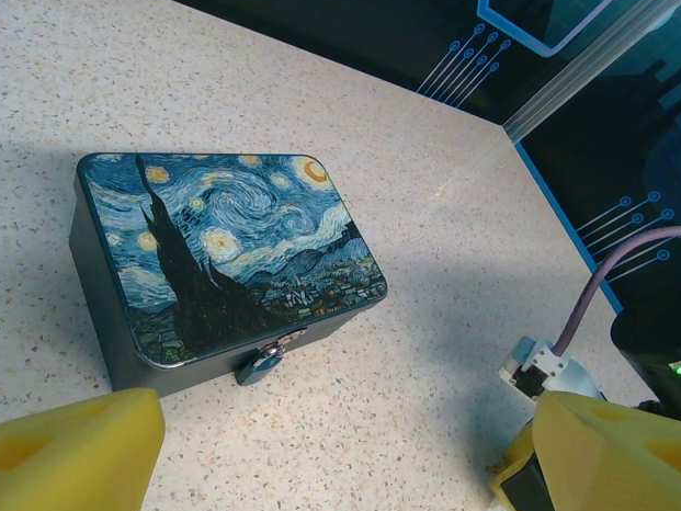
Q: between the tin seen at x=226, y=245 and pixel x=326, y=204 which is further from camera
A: Pixel x=326, y=204
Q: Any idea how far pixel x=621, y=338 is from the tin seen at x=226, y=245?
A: 0.246 m
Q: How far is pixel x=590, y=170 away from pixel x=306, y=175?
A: 0.693 m
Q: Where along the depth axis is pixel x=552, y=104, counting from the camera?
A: 0.832 m
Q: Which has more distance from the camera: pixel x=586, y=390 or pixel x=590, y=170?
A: Pixel x=590, y=170
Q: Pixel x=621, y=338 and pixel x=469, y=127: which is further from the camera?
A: Pixel x=469, y=127
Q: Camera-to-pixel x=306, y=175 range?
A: 0.320 m
